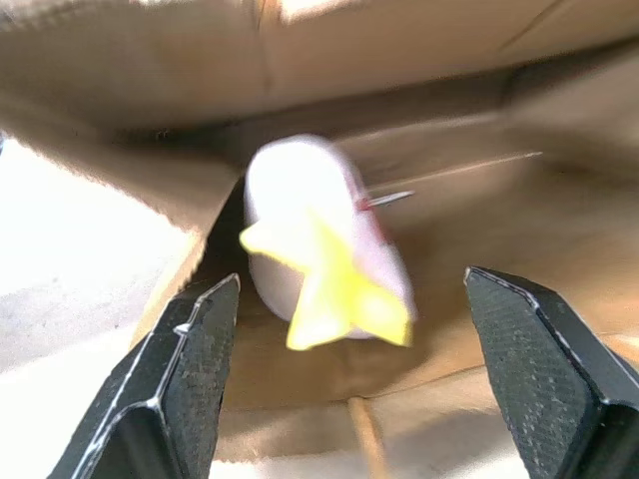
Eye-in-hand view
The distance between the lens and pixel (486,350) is 9 centimetres.
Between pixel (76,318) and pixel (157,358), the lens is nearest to pixel (157,358).
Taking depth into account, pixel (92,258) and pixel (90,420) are 20 centimetres apart.
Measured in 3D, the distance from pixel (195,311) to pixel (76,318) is 16 centimetres.
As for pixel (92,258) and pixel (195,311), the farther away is pixel (92,258).
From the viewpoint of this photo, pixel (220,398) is 8 centimetres away.
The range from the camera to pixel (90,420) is 6 centimetres.
